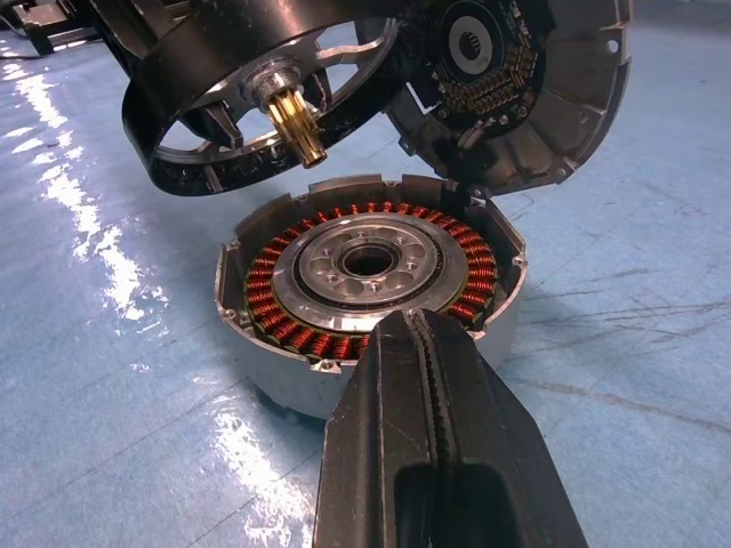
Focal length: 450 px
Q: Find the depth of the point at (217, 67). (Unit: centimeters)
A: Depth: 9.0 centimetres.
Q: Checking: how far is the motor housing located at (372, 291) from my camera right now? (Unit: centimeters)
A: Approximately 13.0 centimetres.
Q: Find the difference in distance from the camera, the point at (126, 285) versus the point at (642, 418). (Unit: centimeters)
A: Close to 6.6 centimetres.
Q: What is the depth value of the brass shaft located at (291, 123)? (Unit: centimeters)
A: Roughly 11.7 centimetres from the viewpoint.
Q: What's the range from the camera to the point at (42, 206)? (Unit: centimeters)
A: 25.6 centimetres, roughly.
